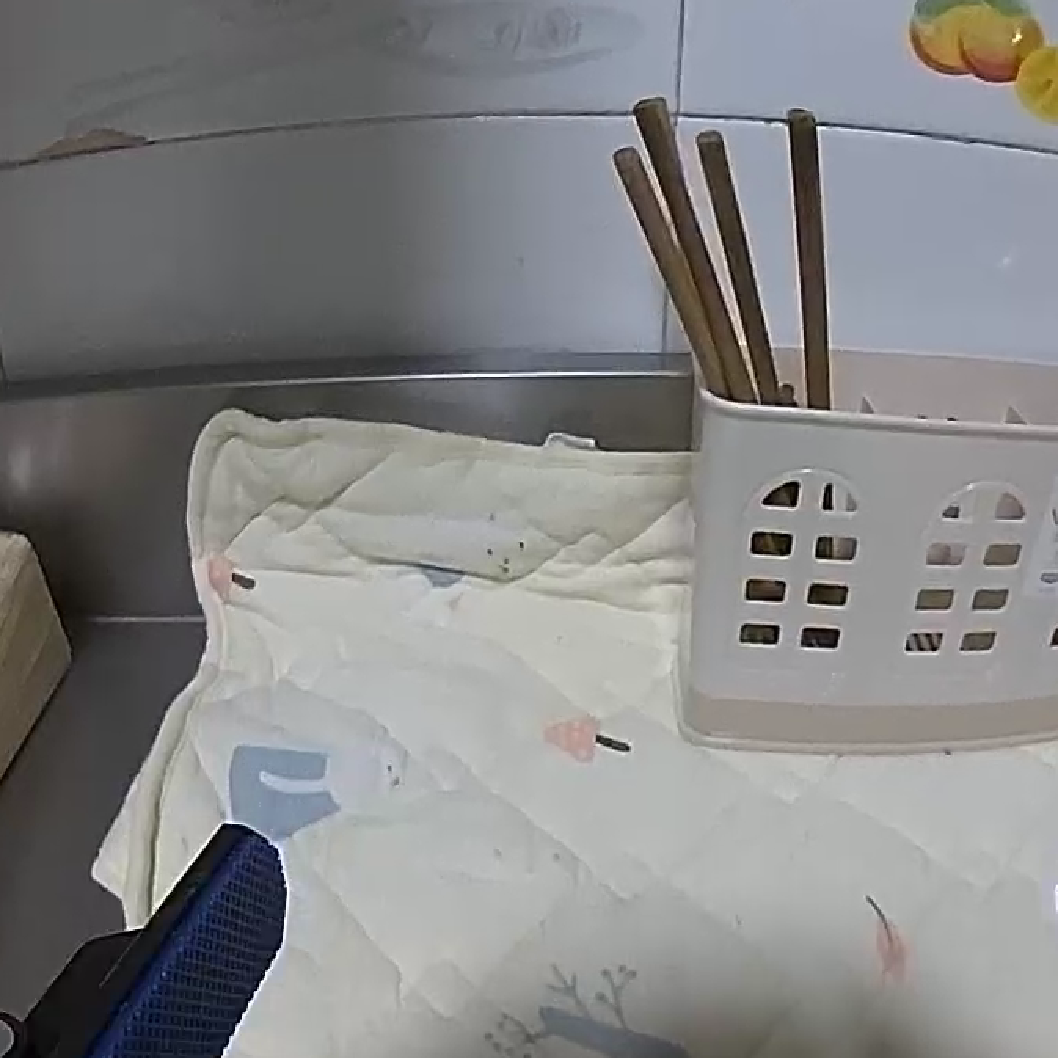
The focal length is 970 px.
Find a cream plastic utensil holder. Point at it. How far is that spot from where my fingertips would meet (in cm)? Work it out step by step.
Where the fingertips would meet: at (670, 815), depth ~ 13.1 cm
Cream plastic utensil holder: at (919, 564), depth ~ 33.0 cm
Ahead = object depth - fingertip depth = 33.0 - 13.1 = 19.9 cm
Right of the fingertips ~ 8.6 cm
Down from the fingertips ~ -3.4 cm
Total distance = sqrt(ahead**2 + right**2 + down**2) = sqrt(19.9**2 + 8.6**2 + (-3.4)**2) = 21.9 cm
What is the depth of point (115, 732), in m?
0.362
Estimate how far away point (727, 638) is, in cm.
35.0
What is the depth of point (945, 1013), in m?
0.267
